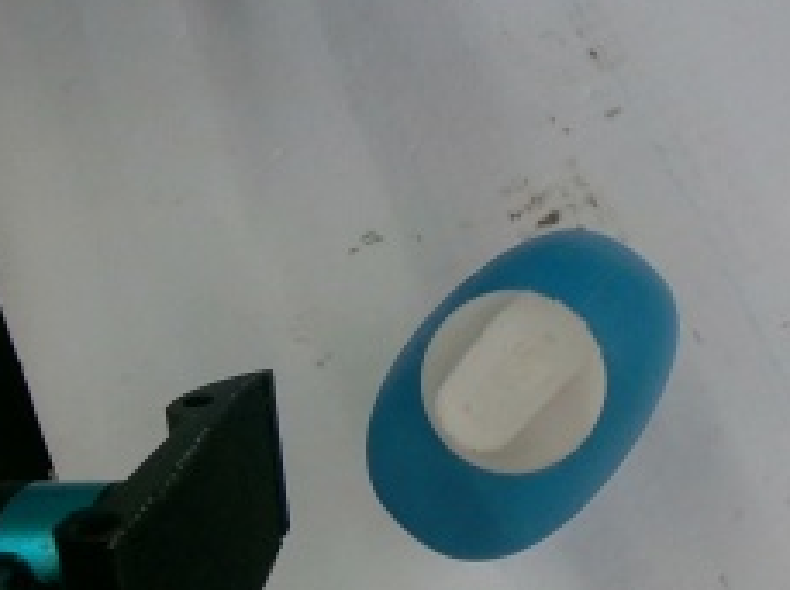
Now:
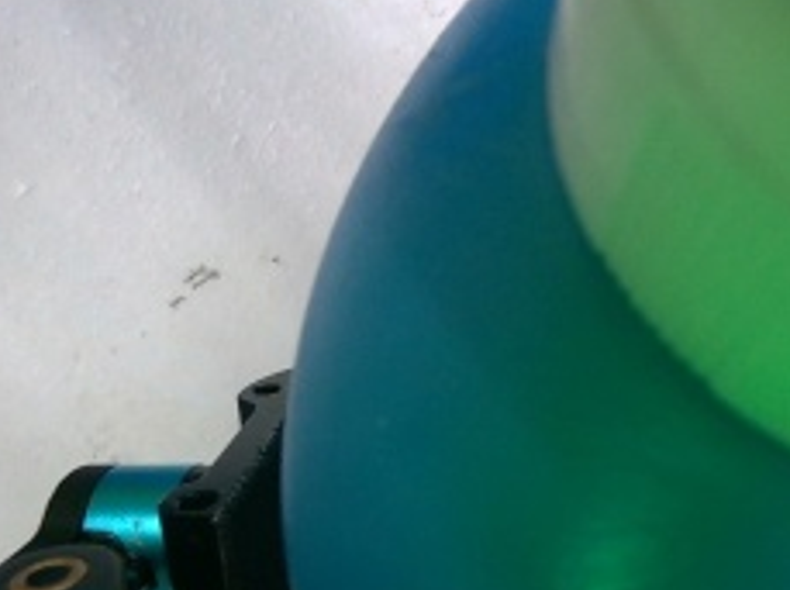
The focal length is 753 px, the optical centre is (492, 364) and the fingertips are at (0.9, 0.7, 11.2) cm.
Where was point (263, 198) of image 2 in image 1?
[420, 193]
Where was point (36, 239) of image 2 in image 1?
[281, 189]
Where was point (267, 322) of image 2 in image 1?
[402, 278]
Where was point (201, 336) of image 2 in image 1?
[362, 276]
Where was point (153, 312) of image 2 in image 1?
[338, 254]
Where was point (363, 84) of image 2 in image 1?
[503, 125]
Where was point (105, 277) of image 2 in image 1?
[315, 224]
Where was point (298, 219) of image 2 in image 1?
[437, 214]
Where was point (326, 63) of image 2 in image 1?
[483, 105]
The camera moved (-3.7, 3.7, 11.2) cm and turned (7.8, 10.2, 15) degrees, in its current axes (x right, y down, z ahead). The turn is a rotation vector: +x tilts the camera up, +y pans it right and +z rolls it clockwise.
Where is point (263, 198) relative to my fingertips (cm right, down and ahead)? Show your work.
Match in image 1: (420, 193)
Lens distortion: small
Corrected for the turn = (420, 193) rotated by (-7.8, -10.2, -15) degrees = (255, 335)
Shift in y = 335 - 198 = 137 px
Pixels from centre = 335 - 364 = -29 px
Depth = (focal length × move down - pixels from centre × move ahead) / shift = (753 × 3.7 - (-29) × 11.2) / 137 = (2786.1 - (-324.8)) / 137 = 3110.9 / 137 = 22.7 cm
Right of the camera = (x - centre x) × depth / focal length = (263 - 492) × 22.7 / 753 = -6.9 cm
Down from the camera = (y - centre y) × depth / focal length = (198 - 364) × 22.7 / 753 = -5.0 cm
Offset = (right, down, depth) - fingertips = (-6.9, -5.0, 22.7) - (0.9, 0.7, 11.2) = (-7.8, -5.7, 11.5) cm
If I closed now, would that point be between the fingertips? no
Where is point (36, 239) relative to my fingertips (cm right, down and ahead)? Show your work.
Match in image 1: (281, 189)
Lens distortion: small
Corrected for the turn = (281, 189) rotated by (-7.8, -10.2, -15) degrees = (106, 366)
Shift in y = 366 - 239 = 127 px
Pixels from centre = 366 - 364 = 2 px
Depth = (focal length × move down - pixels from centre × move ahead) / shift = (753 × 3.7 - 2 × 11.2) / 127 = (2786.1 - 22.4) / 127 = 2763.7 / 127 = 21.8 cm
Right of the camera = (x - centre x) × depth / focal length = (36 - 492) × 21.8 / 753 = -13.2 cm
Down from the camera = (y - centre y) × depth / focal length = (239 - 364) × 21.8 / 753 = -3.6 cm
Offset = (right, down, depth) - fingertips = (-13.2, -3.6, 21.8) - (0.9, 0.7, 11.2) = (-14.1, -4.3, 10.6) cm
If I closed now, would that point be between the fingertips? no
